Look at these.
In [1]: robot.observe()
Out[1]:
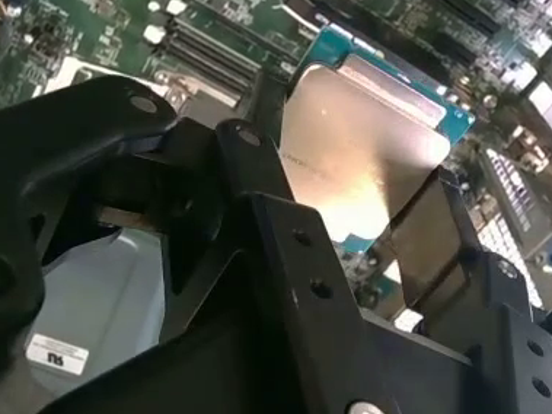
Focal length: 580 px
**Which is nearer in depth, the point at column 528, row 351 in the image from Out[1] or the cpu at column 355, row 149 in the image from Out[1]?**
The point at column 528, row 351 in the image from Out[1].

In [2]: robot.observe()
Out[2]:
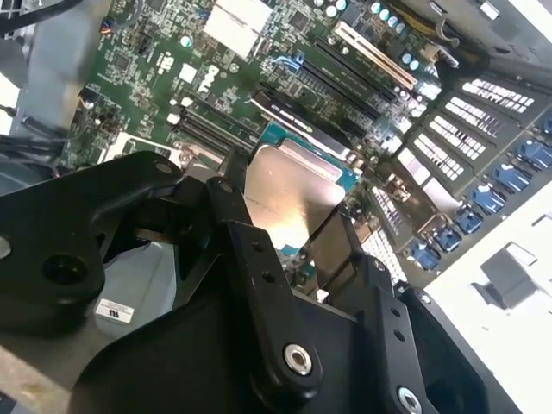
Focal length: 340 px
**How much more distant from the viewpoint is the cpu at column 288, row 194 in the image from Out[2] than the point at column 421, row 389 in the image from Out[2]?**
~70 millimeters.

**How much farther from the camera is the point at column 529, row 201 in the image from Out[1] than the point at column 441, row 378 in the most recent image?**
195 millimeters.

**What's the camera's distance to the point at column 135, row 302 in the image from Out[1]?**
~379 millimeters.

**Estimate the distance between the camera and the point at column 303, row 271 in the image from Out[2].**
~423 millimeters.

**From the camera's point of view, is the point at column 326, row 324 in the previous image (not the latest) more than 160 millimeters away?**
No.

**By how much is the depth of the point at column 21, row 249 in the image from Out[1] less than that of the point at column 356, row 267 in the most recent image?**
49 millimeters.

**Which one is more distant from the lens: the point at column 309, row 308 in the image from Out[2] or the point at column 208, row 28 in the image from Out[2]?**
The point at column 208, row 28 in the image from Out[2].

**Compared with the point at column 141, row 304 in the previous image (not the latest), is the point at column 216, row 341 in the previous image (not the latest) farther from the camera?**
No.

